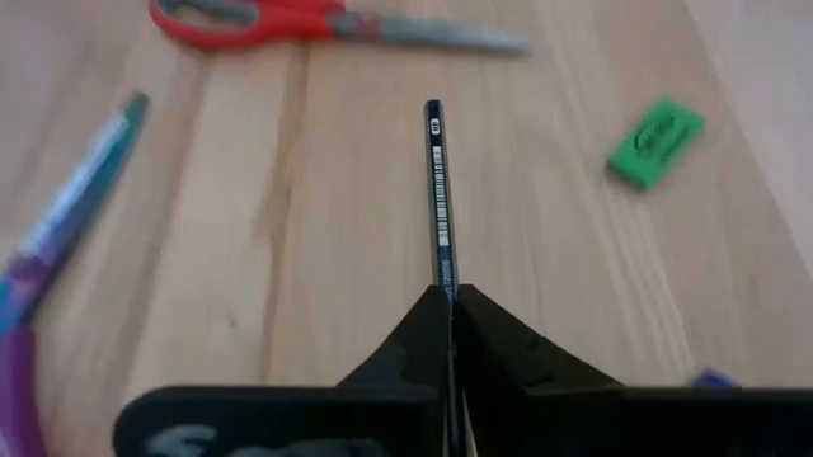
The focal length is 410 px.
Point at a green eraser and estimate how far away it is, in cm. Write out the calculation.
Location: (651, 150)
Opposite edges: (638, 126), (676, 160)
Size in the image = √((676 − 638)² + (160 − 126)²) = 51 px
Physical size ≈ 2.0 cm
Distance from the camera = focal length × physical size / size in the image = 410 × 2.0 / 51 = 16.1 cm
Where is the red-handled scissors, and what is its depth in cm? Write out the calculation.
Location: (252, 20)
Opposite edges: (155, 22), (471, 27)
Size in the image = √((471 − 155)² + (27 − 22)²) = 316 px
Physical size ≈ 15.8 cm
Distance from the camera = focal length × physical size / size in the image = 410 × 15.8 / 316 = 20.5 cm
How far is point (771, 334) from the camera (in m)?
0.134
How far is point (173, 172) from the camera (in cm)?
17.4
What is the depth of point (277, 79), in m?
0.194
